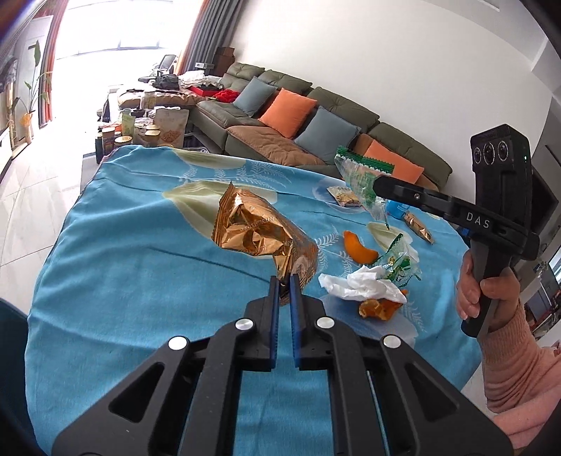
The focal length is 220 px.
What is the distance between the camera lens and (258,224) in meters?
0.13

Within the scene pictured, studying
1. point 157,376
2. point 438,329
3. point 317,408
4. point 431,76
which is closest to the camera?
point 157,376

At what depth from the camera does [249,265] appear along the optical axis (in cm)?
21.7

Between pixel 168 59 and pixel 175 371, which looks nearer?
pixel 175 371

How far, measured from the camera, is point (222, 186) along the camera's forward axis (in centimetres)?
30.0

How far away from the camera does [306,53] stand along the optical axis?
1.87 metres

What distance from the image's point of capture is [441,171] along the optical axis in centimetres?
126.5

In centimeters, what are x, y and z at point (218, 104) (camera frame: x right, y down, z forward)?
(-67.1, -124.3, 189.4)

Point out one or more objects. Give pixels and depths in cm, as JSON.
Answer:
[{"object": "crumpled white tissue", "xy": [361, 286], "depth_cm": 21.1}, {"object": "blue flowered tablecloth", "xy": [122, 266], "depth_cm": 15.4}, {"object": "small gold wrapper", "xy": [419, 228], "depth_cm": 43.9}, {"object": "crumpled gold foil snack bag", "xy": [257, 230], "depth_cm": 13.3}]

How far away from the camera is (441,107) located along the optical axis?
1.20 meters

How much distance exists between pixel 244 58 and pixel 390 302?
11.890 feet

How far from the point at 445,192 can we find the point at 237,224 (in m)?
1.86

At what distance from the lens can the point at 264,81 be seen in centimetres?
203.0

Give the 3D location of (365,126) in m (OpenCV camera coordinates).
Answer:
(0.671, -0.811, 1.553)

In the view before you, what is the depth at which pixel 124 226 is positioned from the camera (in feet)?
0.58

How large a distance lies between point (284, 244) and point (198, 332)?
9.9 centimetres

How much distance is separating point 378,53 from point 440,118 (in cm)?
83.5

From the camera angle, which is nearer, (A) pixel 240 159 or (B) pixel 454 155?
(A) pixel 240 159
